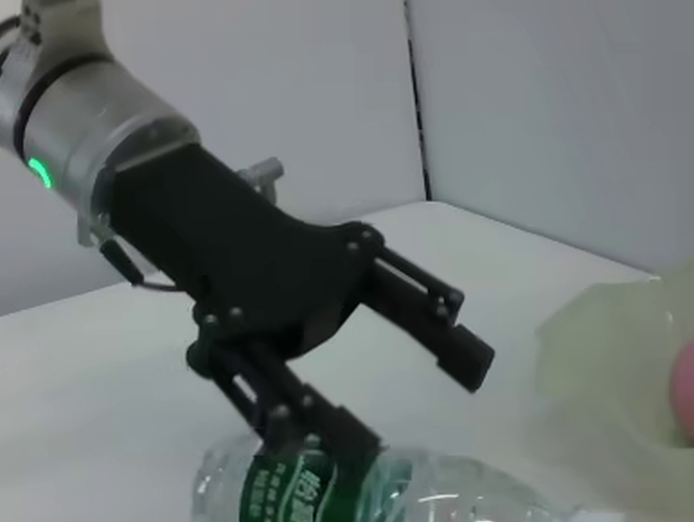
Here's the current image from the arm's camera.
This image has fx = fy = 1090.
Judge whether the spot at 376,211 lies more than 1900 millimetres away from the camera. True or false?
false

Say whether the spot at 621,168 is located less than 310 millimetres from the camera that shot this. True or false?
false

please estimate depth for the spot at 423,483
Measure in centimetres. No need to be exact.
42 centimetres

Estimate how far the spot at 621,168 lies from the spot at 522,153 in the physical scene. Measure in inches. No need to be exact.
5 inches

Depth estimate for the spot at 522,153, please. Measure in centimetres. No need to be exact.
85 centimetres

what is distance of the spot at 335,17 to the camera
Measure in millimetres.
927 millimetres

